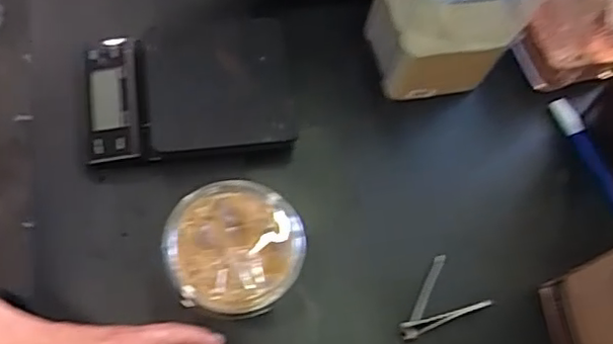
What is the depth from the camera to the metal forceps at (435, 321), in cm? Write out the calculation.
Edges: (400, 335), (492, 301)
True size across the view ≈ 8.2 cm
Size in pixels = √((492 − 400)² + (335 − 301)²) = 98 px
Focal length ≈ 620 px
Depth = focal length × true size / size in pixels = 620 × 8.2 / 98 = 51.9 cm
